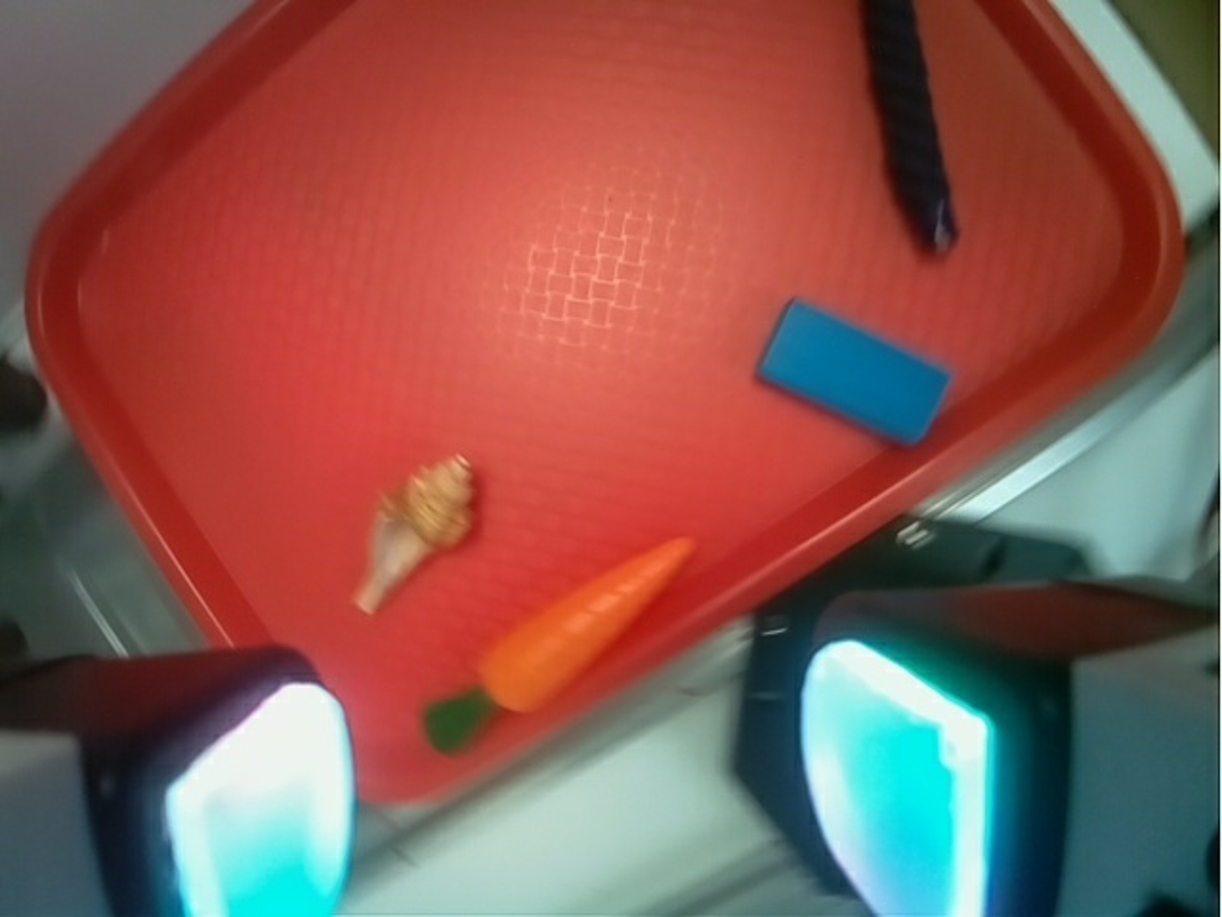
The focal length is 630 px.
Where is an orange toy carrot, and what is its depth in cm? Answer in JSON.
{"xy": [575, 633], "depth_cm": 22.6}
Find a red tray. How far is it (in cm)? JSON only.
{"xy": [575, 230], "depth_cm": 23.8}
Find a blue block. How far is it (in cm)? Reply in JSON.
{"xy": [854, 371], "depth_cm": 22.3}
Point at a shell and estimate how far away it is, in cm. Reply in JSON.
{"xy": [419, 530], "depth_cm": 23.1}
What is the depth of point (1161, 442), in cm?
21.8
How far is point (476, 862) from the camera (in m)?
0.269
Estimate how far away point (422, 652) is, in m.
0.260
